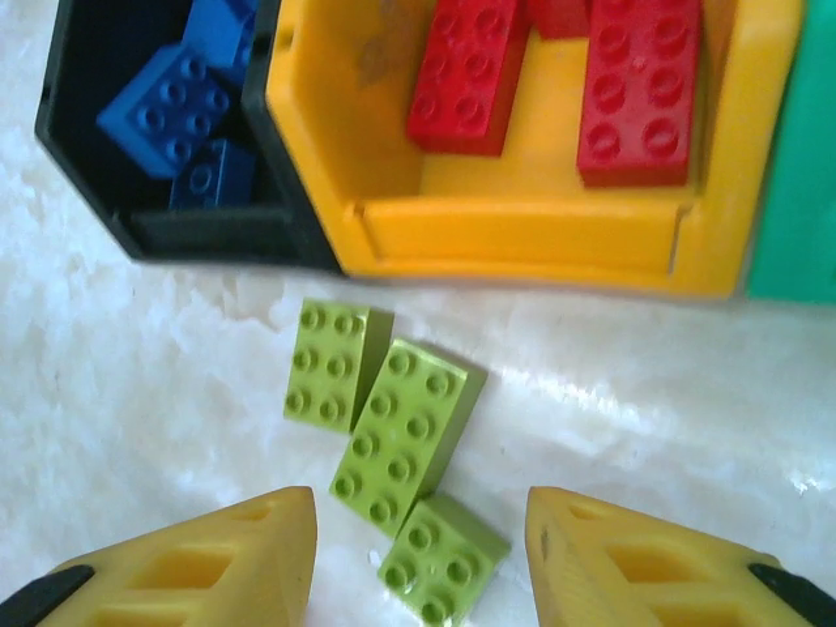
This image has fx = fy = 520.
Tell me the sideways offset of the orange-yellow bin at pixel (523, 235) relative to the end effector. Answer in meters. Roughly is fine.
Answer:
0.03 to the right
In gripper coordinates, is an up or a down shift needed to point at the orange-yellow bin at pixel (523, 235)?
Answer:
up
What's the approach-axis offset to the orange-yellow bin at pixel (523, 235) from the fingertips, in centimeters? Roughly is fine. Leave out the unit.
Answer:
7
